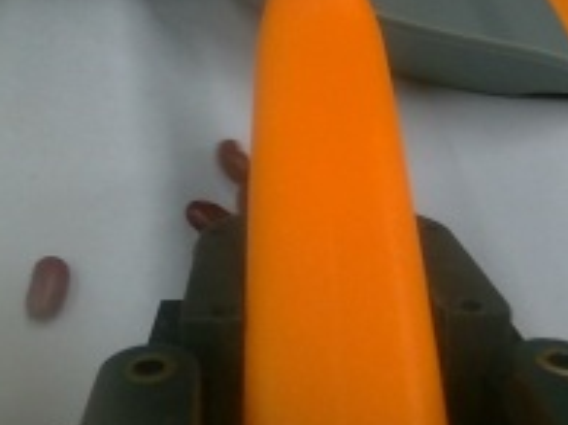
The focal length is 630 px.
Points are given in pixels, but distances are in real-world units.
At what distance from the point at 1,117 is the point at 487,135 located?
0.144 meters

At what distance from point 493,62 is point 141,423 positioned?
162mm

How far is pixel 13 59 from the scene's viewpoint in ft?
0.647

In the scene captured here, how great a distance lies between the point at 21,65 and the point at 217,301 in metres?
0.147

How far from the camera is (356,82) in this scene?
0.089 metres

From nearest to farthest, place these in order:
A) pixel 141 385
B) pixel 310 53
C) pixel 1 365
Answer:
pixel 141 385 → pixel 310 53 → pixel 1 365

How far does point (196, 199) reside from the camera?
169 millimetres

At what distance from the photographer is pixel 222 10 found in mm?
220

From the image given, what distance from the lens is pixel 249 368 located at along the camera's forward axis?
7.3cm

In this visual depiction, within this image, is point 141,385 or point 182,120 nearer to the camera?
point 141,385

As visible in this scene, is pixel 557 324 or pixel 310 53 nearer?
pixel 310 53

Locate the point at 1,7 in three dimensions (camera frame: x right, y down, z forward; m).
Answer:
(-0.096, -0.070, 0.213)

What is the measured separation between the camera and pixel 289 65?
0.296 ft

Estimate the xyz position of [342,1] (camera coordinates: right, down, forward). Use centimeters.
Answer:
(0.8, -3.1, 9.3)

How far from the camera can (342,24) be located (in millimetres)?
92

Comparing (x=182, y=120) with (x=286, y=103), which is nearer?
(x=286, y=103)

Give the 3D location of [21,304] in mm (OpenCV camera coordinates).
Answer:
(-62, 22, 145)

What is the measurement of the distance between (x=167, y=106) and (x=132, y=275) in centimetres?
6.0

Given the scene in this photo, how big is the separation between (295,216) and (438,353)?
0.080 feet

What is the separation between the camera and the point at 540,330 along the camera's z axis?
15.2 cm

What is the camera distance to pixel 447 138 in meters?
0.190

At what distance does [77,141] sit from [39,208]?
25 millimetres

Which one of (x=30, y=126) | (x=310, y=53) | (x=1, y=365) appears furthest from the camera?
(x=30, y=126)
